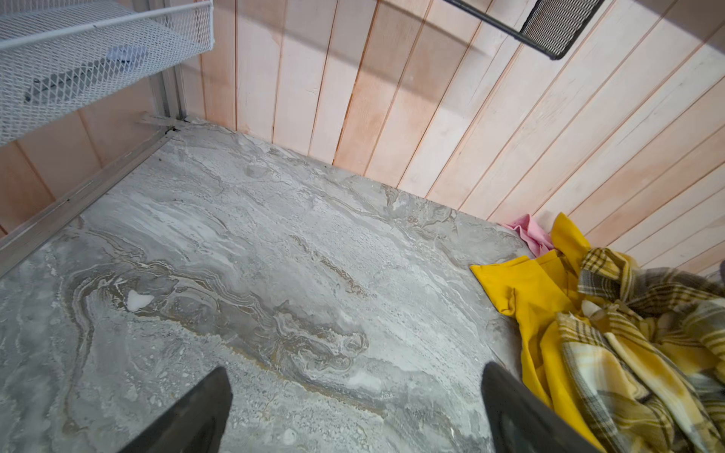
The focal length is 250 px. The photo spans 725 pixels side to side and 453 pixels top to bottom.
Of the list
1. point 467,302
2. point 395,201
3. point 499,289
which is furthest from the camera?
point 395,201

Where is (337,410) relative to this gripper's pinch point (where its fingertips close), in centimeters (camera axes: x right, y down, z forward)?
(-1.5, 9.8, 13.5)

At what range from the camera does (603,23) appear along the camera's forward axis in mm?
331

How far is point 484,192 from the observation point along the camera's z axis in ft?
1.64

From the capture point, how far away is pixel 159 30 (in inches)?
9.83

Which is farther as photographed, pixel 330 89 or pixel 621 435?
pixel 330 89

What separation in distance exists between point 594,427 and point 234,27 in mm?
629

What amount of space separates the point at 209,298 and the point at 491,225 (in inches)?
19.34

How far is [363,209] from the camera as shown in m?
0.41

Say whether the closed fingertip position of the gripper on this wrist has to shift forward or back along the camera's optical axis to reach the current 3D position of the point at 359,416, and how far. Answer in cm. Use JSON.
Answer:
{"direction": "forward", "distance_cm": 13.8}

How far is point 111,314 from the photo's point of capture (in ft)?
0.73

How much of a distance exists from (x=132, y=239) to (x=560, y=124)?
610mm

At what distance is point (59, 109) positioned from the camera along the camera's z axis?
176 millimetres

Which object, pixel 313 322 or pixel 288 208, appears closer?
pixel 313 322

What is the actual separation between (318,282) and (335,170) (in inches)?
8.63

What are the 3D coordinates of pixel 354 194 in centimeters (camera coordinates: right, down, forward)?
(-0.3, -6.1, 42.7)

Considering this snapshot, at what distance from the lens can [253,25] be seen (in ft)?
1.19

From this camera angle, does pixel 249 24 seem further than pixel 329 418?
Yes

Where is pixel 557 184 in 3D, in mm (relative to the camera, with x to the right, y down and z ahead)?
(381, -86, 477)

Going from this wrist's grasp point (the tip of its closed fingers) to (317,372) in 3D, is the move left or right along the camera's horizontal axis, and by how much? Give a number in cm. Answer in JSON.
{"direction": "left", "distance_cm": 3.5}

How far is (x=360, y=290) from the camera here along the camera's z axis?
31.5 cm

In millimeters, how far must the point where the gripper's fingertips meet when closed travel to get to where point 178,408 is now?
54

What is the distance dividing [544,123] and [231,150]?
19.86 inches

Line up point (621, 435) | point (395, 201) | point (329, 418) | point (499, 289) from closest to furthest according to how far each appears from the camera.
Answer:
1. point (329, 418)
2. point (621, 435)
3. point (499, 289)
4. point (395, 201)

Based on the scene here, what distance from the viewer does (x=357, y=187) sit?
17.36 inches

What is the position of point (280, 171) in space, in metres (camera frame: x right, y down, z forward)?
(-0.119, -0.091, 0.404)

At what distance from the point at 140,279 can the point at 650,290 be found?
0.62 meters
